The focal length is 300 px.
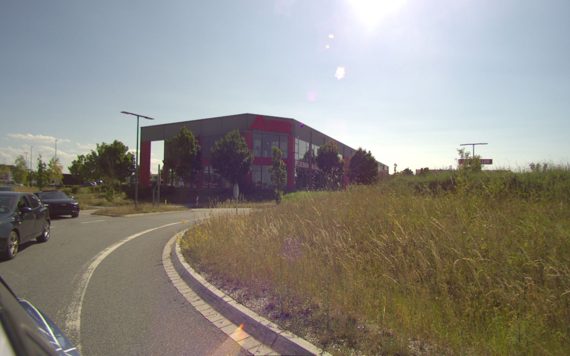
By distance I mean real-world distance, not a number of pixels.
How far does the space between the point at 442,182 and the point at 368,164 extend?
51.6 m

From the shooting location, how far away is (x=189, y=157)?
37.4 meters

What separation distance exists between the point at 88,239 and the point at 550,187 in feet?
38.9

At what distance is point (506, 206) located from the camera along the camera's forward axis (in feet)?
21.9

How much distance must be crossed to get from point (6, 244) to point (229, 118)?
39.0 metres

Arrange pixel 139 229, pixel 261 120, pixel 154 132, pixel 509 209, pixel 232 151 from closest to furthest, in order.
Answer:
pixel 509 209 → pixel 139 229 → pixel 232 151 → pixel 261 120 → pixel 154 132

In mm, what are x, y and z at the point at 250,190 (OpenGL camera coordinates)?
(-3960, -1693, -39001)

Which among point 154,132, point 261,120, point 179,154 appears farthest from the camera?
point 154,132

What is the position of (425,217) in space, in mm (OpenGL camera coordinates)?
(3088, -842, -6319)

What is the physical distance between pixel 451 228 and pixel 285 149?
134 feet

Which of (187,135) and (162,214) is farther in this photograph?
(187,135)

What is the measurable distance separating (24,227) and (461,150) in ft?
48.8

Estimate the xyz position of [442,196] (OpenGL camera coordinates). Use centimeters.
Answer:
(405, -48, -741)

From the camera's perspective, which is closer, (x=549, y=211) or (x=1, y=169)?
(x=549, y=211)

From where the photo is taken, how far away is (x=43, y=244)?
8242 mm

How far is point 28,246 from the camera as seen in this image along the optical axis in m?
7.55

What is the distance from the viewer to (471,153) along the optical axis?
12127 millimetres

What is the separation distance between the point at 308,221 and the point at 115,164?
138 ft

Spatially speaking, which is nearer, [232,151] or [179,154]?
[232,151]

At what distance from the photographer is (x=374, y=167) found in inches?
2314

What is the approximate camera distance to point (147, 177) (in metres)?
52.2

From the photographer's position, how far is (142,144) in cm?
5312

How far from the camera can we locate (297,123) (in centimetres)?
4720
